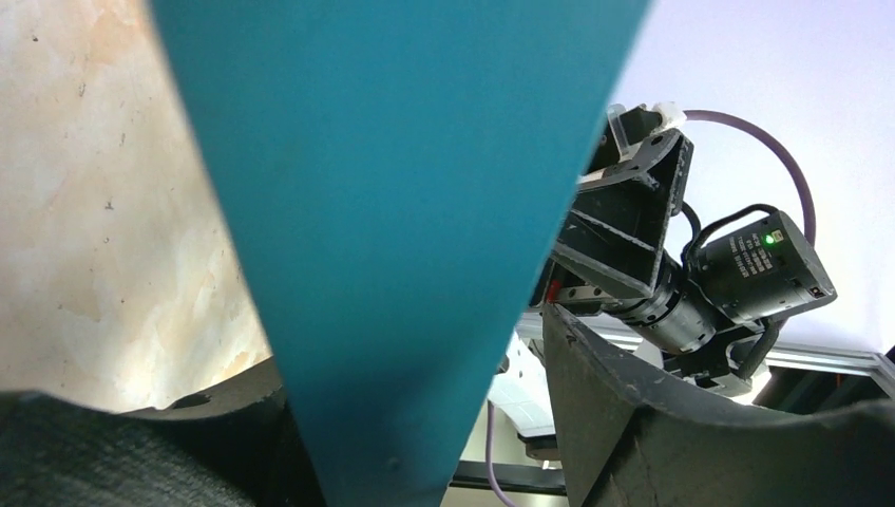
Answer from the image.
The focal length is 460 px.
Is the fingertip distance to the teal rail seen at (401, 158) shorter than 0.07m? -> No.
